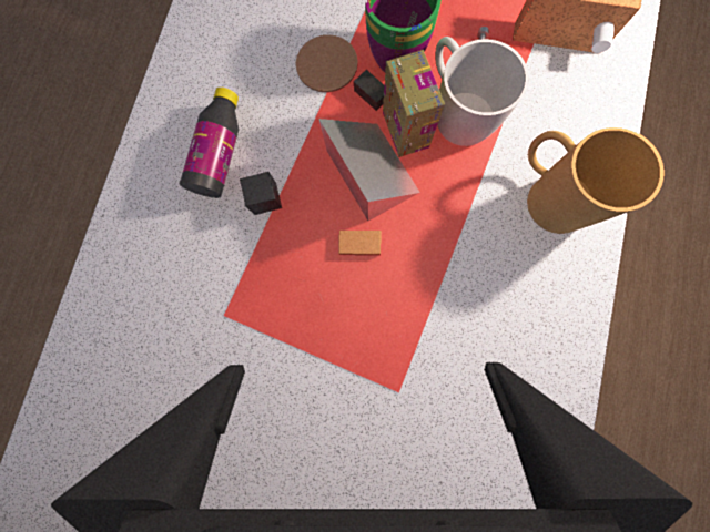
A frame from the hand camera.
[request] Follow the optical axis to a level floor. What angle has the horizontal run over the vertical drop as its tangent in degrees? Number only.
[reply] 9
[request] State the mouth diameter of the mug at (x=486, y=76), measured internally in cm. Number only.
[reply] 8.8
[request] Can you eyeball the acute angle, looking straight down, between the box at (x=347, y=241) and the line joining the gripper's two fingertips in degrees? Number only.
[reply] 2
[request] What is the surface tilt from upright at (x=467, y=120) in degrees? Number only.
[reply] 1
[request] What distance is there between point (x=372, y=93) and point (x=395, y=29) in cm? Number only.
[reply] 8.4
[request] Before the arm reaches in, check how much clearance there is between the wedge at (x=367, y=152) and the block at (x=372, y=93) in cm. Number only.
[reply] 1.9
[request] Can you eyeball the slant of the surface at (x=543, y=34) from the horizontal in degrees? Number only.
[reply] 90
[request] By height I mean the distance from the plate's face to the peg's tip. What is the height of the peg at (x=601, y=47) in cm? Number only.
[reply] 2.6
